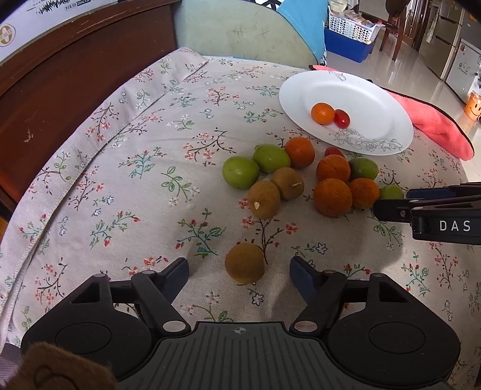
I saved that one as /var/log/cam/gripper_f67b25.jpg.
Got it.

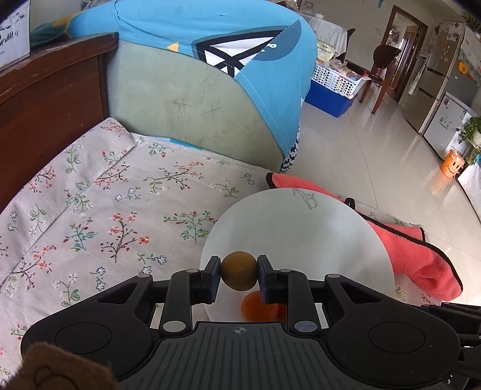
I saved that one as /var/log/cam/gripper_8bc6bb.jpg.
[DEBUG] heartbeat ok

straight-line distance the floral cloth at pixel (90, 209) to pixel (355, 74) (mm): 1798
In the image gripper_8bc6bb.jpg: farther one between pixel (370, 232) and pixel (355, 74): pixel (355, 74)
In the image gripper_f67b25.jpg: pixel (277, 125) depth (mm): 263
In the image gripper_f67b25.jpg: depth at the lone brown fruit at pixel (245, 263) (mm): 149
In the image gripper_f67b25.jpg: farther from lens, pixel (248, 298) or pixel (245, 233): pixel (245, 233)
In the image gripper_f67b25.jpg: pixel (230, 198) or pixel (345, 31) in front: pixel (230, 198)
